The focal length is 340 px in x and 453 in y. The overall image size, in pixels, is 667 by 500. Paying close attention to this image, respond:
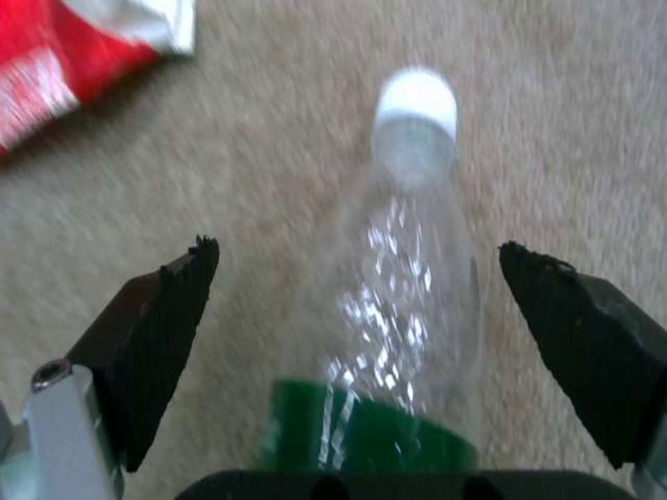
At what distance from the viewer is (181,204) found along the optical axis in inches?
5.67

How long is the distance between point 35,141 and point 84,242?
47mm

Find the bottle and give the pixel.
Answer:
(410,278)

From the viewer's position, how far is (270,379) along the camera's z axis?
0.126 meters

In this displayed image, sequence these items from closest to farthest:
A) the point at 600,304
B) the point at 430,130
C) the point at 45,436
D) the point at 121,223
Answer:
the point at 45,436
the point at 600,304
the point at 430,130
the point at 121,223

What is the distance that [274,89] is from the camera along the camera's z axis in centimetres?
16.2

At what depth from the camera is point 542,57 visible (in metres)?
0.176

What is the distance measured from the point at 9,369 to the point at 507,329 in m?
0.189

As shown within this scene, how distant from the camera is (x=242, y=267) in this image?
13.8 cm

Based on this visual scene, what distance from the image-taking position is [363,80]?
16.6 centimetres

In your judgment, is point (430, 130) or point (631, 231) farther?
point (631, 231)

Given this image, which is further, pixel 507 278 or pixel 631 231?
pixel 631 231

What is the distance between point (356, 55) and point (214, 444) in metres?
0.146

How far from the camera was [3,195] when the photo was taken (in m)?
0.142

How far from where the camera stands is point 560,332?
95 millimetres

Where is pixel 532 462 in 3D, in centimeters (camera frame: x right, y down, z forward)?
(7.2, 5.8, 12.3)

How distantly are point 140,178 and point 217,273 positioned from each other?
0.049 meters

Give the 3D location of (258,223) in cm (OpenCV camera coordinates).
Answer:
(-3.2, -0.9, 14.3)
